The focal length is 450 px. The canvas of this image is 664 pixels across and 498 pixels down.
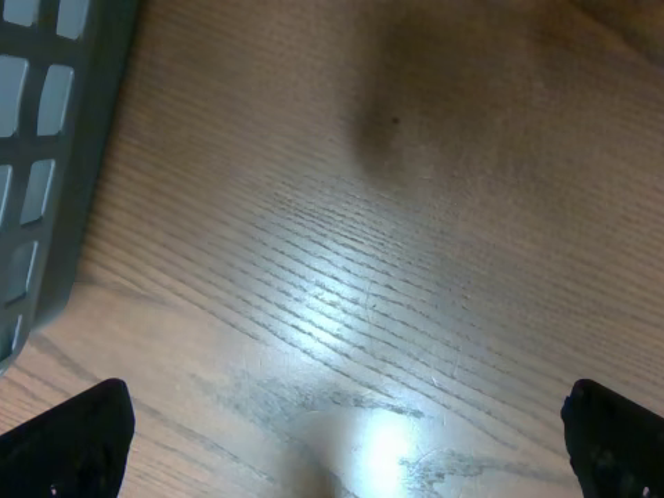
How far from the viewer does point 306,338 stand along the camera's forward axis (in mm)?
225

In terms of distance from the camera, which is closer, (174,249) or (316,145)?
(316,145)

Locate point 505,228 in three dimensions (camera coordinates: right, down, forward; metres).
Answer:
(0.077, -0.009, 0.196)

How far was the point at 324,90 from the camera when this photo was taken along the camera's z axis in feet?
0.65

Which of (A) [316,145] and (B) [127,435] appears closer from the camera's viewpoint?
(B) [127,435]

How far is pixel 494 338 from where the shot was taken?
0.682 feet

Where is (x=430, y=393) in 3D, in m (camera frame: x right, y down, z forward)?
(0.049, 0.071, 0.220)

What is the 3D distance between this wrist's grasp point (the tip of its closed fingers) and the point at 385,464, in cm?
16.2

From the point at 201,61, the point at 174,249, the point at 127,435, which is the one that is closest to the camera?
the point at 127,435

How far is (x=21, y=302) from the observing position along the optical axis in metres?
0.19

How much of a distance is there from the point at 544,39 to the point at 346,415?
0.20 metres

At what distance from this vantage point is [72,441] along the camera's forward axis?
0.08 metres

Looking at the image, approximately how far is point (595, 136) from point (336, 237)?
0.12 metres

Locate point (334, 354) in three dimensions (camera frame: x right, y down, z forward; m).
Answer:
(0.001, 0.053, 0.225)

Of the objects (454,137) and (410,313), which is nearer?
(454,137)

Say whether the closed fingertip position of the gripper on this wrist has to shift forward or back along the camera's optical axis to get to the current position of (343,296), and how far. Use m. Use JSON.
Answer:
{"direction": "forward", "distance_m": 0.122}

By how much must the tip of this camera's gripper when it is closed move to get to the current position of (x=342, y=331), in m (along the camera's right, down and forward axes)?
(0.004, 0.006, 0.126)

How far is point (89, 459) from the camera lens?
0.09 m

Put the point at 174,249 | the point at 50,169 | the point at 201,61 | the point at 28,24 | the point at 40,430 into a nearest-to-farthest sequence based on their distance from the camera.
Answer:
the point at 40,430, the point at 28,24, the point at 50,169, the point at 201,61, the point at 174,249

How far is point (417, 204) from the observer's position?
201 mm

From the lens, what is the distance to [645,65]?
172 mm

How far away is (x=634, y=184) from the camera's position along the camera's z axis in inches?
7.17

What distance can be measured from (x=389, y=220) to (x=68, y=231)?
0.15 meters

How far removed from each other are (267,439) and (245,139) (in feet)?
0.52

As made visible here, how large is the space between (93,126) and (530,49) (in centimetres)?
19.0

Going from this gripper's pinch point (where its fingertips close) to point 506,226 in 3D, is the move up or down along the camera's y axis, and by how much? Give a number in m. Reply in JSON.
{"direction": "up", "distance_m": 0.044}

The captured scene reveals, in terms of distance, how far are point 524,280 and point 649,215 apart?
0.186ft
